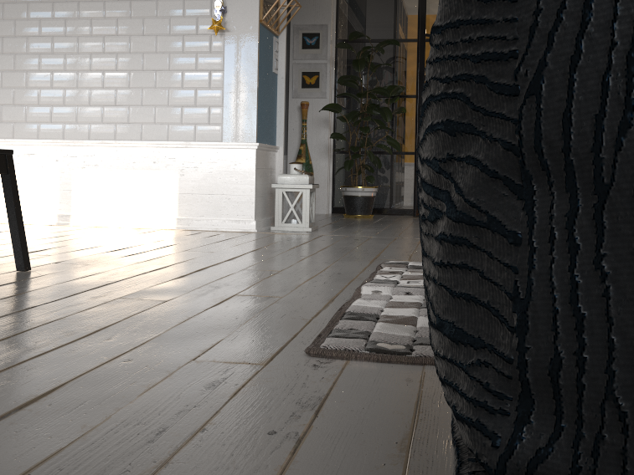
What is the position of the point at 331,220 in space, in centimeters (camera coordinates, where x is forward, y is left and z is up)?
(642, -12, 15)

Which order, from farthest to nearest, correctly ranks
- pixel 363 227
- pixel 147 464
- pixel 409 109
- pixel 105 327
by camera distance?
1. pixel 409 109
2. pixel 363 227
3. pixel 105 327
4. pixel 147 464

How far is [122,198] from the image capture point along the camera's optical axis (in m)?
5.13

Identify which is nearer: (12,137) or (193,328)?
(193,328)

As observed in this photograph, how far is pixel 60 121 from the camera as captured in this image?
5145 millimetres

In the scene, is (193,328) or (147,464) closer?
(147,464)

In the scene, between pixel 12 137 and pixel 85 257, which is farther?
pixel 12 137

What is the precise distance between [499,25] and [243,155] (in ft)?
15.0

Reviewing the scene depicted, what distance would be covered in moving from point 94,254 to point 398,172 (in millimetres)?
4546

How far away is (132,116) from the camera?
199 inches

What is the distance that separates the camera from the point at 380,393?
1.34 meters

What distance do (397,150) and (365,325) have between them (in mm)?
5363

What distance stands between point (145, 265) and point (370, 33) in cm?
508

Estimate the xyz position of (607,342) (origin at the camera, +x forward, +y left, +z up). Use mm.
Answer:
(387, -151, -55)

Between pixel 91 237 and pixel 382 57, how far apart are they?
4.16 m

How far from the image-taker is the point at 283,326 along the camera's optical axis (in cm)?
190

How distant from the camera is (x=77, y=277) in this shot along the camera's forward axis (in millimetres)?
2705

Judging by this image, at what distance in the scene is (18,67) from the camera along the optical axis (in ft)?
17.0

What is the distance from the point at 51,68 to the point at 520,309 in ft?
17.2

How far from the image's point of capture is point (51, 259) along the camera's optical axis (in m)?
3.22

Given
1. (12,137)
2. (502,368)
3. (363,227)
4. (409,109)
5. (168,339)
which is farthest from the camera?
(409,109)

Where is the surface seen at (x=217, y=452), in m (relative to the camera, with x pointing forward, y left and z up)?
(1.05, 0.14, -0.29)

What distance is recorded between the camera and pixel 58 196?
5215mm
